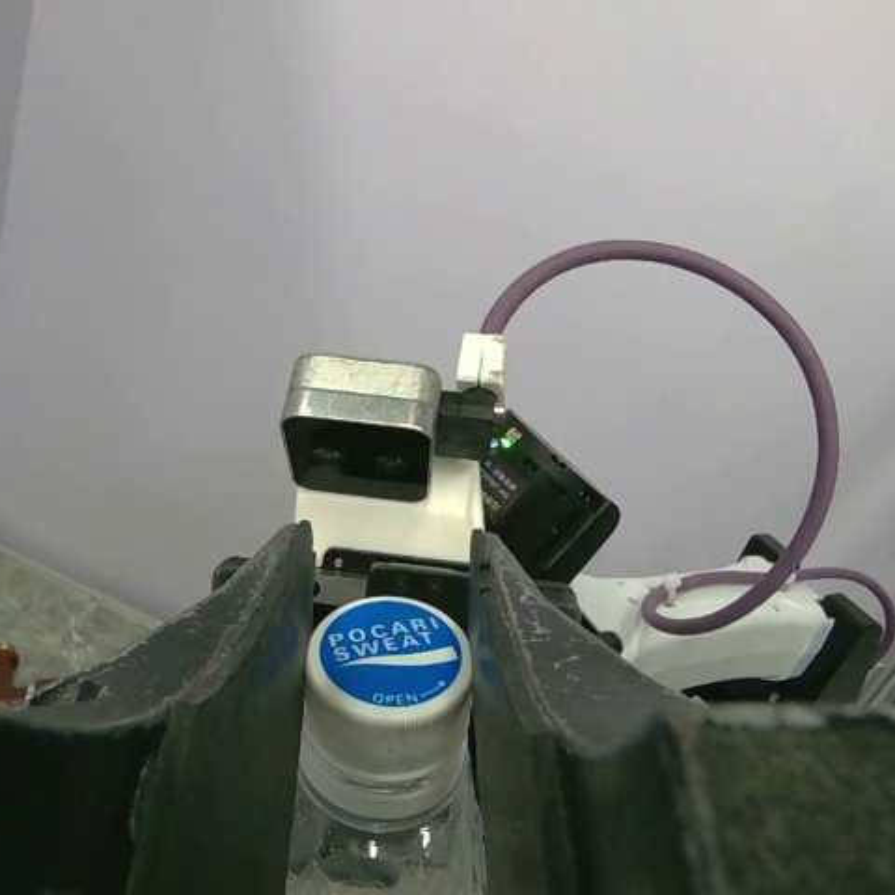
**With a gradient filter shading the lower part of the frame, which of the bottle at <385, 830> or the cap at <385, 651> receives heavier shading?**
the bottle

**If objects were handed over in order from the top of the image to the bottom, which of the bottle at <385, 830> or the cap at <385, 651> would be handed over last?**
the bottle

